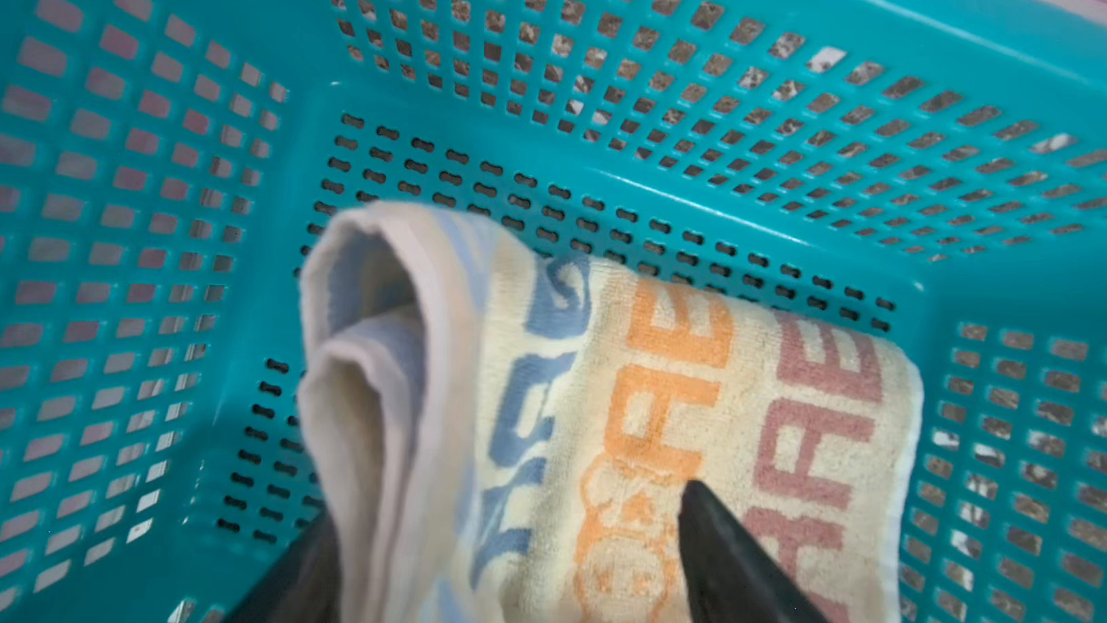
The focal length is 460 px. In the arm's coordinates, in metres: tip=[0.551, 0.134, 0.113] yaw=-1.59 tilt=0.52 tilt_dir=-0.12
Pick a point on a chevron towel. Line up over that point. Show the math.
Chevron towel: at (522, 394)
Spot straight below the gripper: (506, 423)
Error right in the image ≈ 0.006 m
Error up in the image ≈ 0.008 m
Image right, in the arm's axes = (cos(yaw), sin(yaw)) = (cos(-1.59), sin(-1.59)) = (-0.019, -1.000)
Image up, in the arm's axes = (-sin(yaw), cos(yaw)) = (1.000, -0.019)
Move = error right × image right + error up × image up = 0.006 × (-0.019, -1.000) + 0.008 × (1.000, -0.019) = (0.008, -0.006) m
Goal = tip + move = (0.551, 0.134) + (0.008, -0.006) = (0.559, 0.128) m
Length of the move = √(0.008² + (-0.006)²) = 0.010 m
Lined up before moving (within 0.02 m)? 0.010 < 0.02, so yes
